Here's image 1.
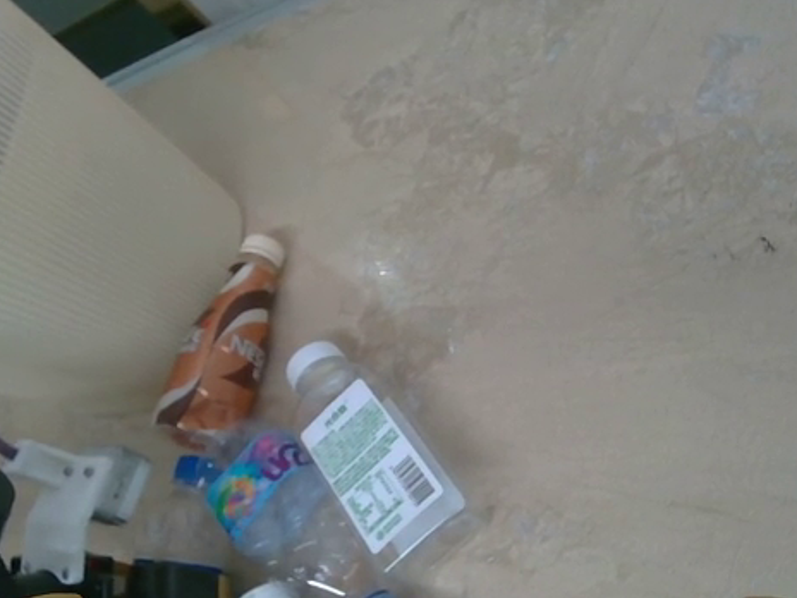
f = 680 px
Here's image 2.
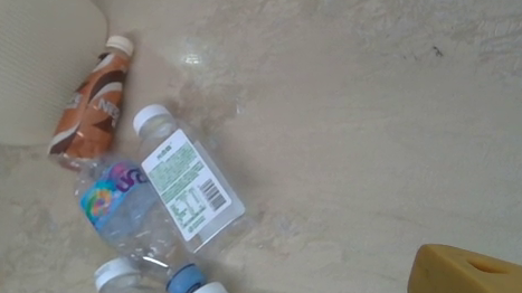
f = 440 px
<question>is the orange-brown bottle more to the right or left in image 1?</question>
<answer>Left.</answer>
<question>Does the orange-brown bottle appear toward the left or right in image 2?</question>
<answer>Left.</answer>
